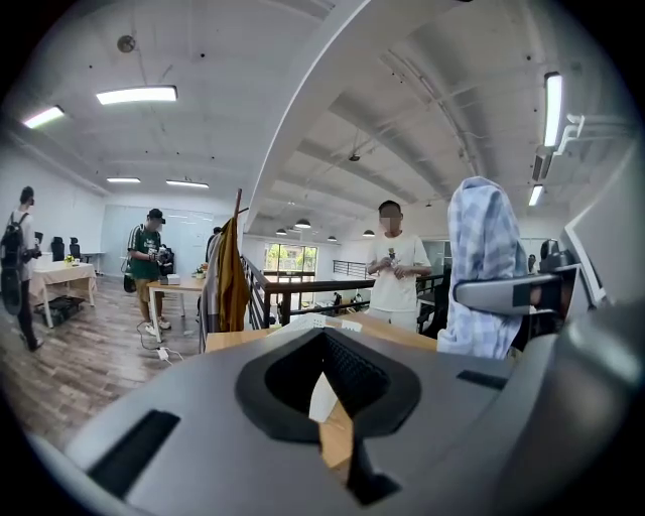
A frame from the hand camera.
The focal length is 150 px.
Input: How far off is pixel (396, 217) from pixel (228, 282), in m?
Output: 1.32
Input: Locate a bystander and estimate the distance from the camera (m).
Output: (395, 269), 1.10 meters
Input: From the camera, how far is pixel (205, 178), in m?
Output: 3.65
